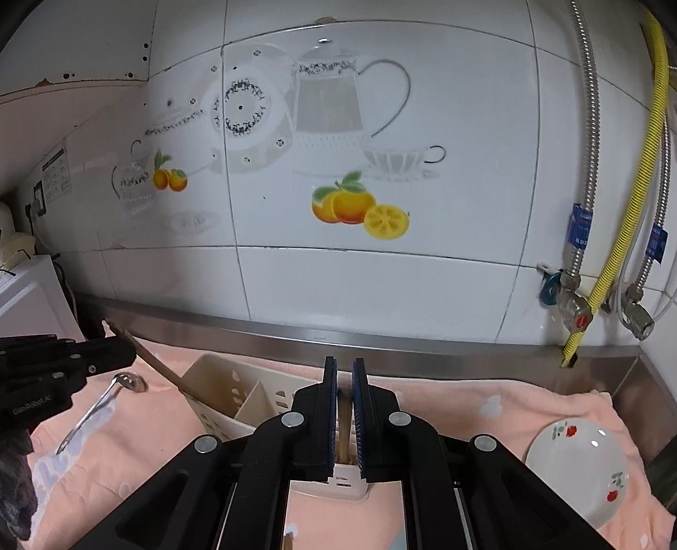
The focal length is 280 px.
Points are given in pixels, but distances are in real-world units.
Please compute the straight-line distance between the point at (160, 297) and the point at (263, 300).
202 mm
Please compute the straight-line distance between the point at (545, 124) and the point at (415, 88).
138 mm
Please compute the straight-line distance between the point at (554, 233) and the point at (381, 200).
197 mm
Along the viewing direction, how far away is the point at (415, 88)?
210 mm
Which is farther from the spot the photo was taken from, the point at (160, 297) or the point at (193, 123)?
the point at (160, 297)
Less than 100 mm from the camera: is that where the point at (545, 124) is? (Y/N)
N
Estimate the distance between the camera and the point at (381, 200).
267 mm
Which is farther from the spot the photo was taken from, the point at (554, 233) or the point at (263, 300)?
the point at (263, 300)
